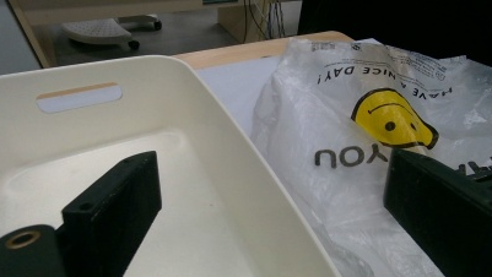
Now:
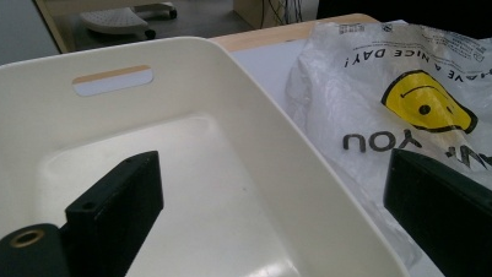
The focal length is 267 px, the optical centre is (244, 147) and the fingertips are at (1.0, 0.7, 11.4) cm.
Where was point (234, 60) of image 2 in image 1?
[200, 79]
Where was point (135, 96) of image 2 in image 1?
[103, 112]
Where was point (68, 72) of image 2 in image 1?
[32, 89]
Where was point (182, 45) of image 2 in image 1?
[150, 64]
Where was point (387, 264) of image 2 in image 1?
out of view
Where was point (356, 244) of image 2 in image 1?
[309, 265]
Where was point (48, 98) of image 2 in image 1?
[11, 115]
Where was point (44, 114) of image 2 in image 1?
[6, 131]
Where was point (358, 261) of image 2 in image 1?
out of view
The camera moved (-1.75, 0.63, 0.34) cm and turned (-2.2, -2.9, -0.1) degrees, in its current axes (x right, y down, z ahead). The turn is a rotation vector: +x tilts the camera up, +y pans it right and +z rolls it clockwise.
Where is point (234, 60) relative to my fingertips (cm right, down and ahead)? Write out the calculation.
Same point in image 1: (200, 79)
Lens distortion: small
Without the rotation = (200, 79) rotated by (2.2, 2.9, 0.1) degrees = (214, 68)
Parallax in x = 214 − 234 = -20 px
Pixels from centre = 214 − 244 = -30 px
Depth = (focal length × move right − pixels from centre × move ahead) ÷ parallax = (267 × (-1.75) − (-30) × 0.34) ÷ (-20) = (-467.25 − (-10.2)) ÷ (-20) = -457.05 ÷ (-20) = 22.9 cm
Right of the camera = (x − centre x) × depth ÷ focal length = (234 − 244) × 22.9 ÷ 267 = -0.9 cm
Down from the camera = (y − centre y) × depth ÷ focal length = (60 − 147) × 22.9 ÷ 267 = -7.5 cm
From the fingertips = (right, down, depth) − fingertips = (-0.9, -7.5, 22.9) − (1.0, 0.7, 11.4) = (-1.9, -8.2, 11.5) cm
Would closing now pinch that exact spot? no
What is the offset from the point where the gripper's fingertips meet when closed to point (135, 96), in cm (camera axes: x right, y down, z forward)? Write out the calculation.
Same point in image 1: (103, 112)
Lens distortion: small
Without the rotation = (103, 112) rotated by (2.2, 2.9, 0.1) degrees = (119, 102)
Parallax in x = 119 − 135 = -16 px
Pixels from centre = 119 − 244 = -125 px
Depth = (focal length × move right − pixels from centre × move ahead) ÷ parallax = (267 × (-1.75) − (-125) × 0.34) ÷ (-16) = (-467.25 − (-42.5)) ÷ (-16) = -424.75 ÷ (-16) = 26.5 cm
Right of the camera = (x − centre x) × depth ÷ focal length = (135 − 244) × 26.5 ÷ 267 = -10.8 cm
Down from the camera = (y − centre y) × depth ÷ focal length = (96 − 147) × 26.5 ÷ 267 = -5.1 cm
From the fingertips = (right, down, depth) − fingertips = (-10.8, -5.1, 26.5) − (1.0, 0.7, 11.4) = (-11.8, -5.8, 15.1) cm
Would closing now pinch that exact spot? no
